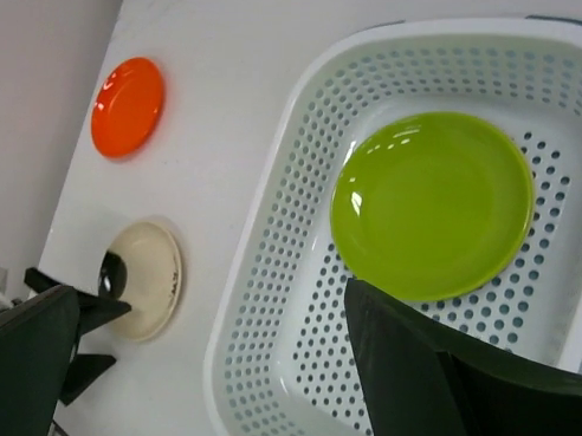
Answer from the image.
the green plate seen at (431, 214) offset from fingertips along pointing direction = 16 cm
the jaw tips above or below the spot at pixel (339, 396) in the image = Above
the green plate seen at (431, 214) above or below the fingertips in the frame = Above
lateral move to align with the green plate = Right 17 cm
